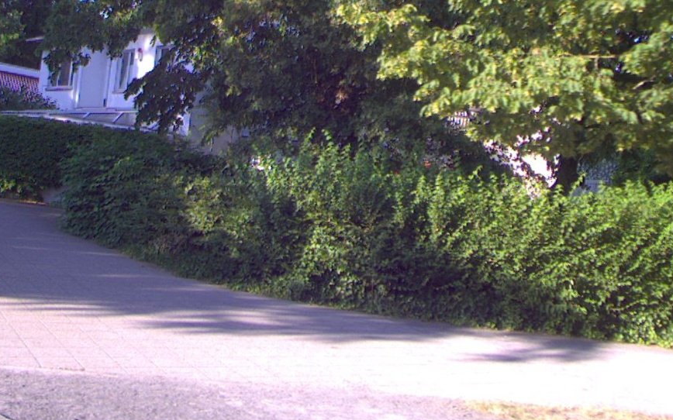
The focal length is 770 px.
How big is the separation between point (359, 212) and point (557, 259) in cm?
264

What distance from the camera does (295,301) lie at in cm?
1006

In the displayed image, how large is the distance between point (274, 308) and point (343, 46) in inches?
153

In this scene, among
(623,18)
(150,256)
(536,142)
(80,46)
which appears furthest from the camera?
(80,46)

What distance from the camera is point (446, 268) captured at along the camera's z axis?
10.3 m

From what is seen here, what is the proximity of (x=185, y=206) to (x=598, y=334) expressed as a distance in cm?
607

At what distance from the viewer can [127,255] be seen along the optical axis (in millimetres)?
12594

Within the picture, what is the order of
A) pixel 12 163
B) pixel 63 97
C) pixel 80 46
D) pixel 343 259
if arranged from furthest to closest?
pixel 63 97 > pixel 12 163 > pixel 80 46 > pixel 343 259

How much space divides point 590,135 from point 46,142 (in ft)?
59.0

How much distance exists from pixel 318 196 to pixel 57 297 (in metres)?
3.57

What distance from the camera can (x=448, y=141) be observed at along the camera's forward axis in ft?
37.6

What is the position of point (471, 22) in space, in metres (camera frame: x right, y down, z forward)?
(0.99, -1.35, 5.77)

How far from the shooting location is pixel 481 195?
11029 millimetres

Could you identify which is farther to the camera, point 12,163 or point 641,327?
point 12,163

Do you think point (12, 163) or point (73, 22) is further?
point (12, 163)

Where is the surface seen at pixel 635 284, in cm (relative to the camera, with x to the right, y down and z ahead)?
(390, 93, 1048)

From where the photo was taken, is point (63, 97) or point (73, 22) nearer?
point (73, 22)

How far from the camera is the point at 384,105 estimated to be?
1250 centimetres

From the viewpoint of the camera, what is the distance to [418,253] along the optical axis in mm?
10203

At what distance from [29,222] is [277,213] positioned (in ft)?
27.7

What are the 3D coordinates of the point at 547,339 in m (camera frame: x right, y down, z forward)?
(2.58, 1.54, 9.76)

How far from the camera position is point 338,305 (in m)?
10.00

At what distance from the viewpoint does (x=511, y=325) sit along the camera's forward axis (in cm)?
1005
